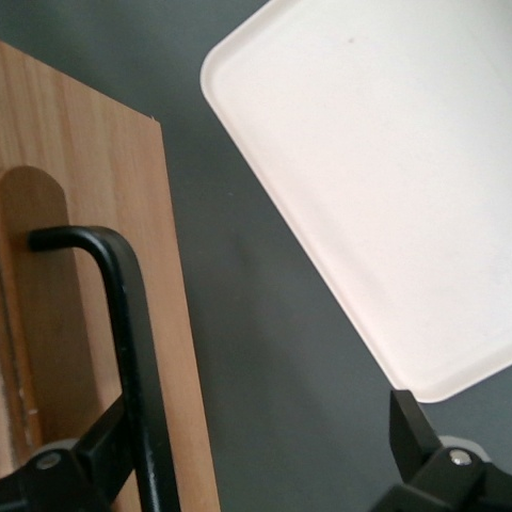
<question>Which side of the fingers is the handle bar at (125, 320) on, and how far over?
A: left by 4.2 cm
B: right by 4.2 cm</question>
<answer>A: left by 4.2 cm</answer>
<question>up or down in the picture so the gripper points at the handle bar at (125, 320)
A: up
B: down</question>
<answer>A: up</answer>
